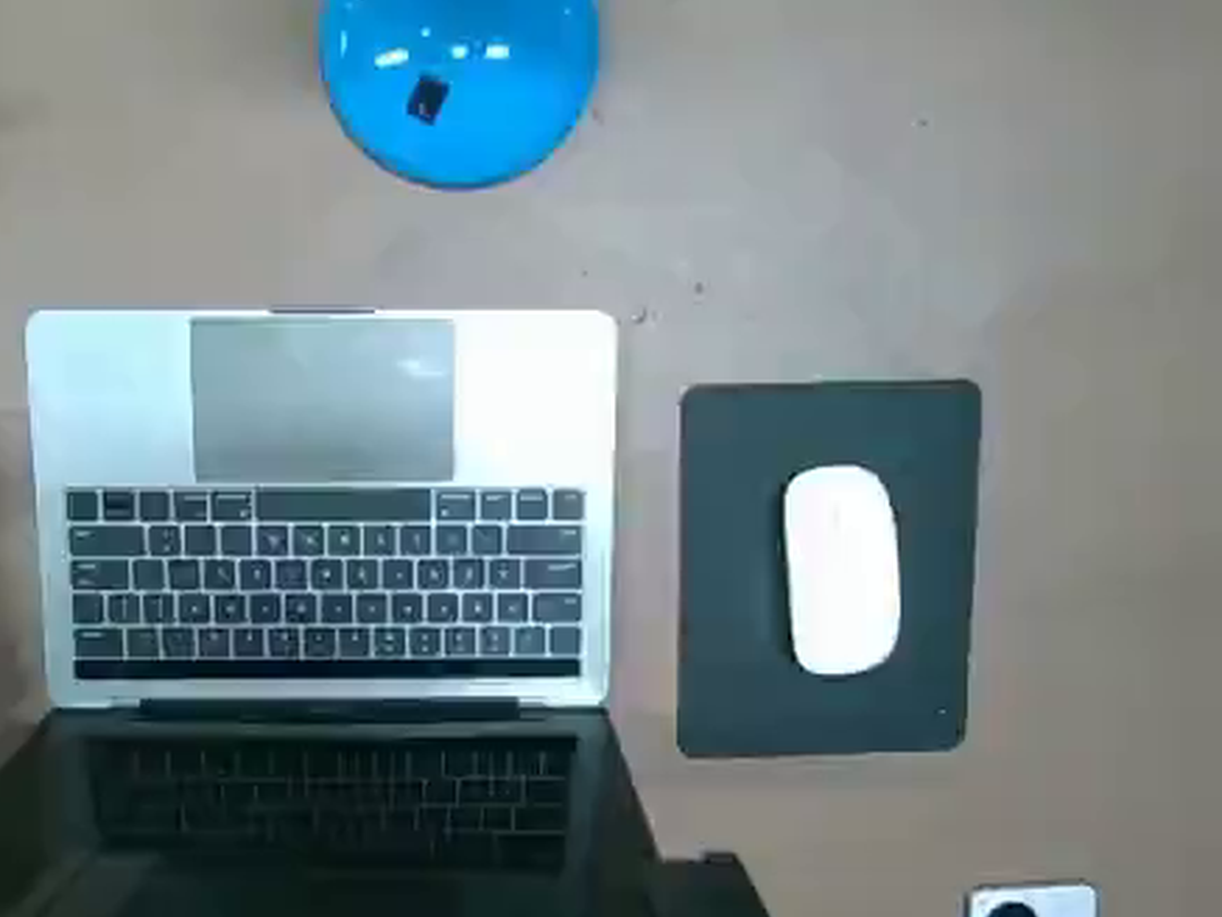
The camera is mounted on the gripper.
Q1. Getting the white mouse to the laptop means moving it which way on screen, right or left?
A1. Left.

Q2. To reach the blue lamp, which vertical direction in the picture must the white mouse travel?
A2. Up.

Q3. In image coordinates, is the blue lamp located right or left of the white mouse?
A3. Left.

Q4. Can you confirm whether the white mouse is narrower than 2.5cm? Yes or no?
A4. No.

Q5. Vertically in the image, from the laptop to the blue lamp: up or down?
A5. Up.

